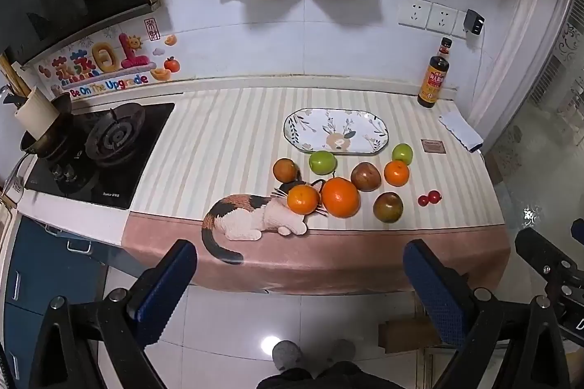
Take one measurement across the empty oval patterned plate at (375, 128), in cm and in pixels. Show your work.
Real size ≈ 27.9 cm
Edge pixels: (282, 129), (388, 134)
Size in pixels = sqrt((388 - 282)^2 + (134 - 129)^2) = 106 px
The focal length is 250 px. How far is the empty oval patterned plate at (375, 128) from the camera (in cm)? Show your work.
Depth = focal length * real size / size in pixels = 250 * 27.9 / 106 = 65.8 cm
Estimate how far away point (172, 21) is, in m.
0.58
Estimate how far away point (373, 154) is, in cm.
62.4
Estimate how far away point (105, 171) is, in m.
0.59
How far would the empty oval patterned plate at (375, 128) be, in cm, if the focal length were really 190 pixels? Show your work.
Depth = focal length * real size / size in pixels = 190 * 27.9 / 106 = 50.0 cm
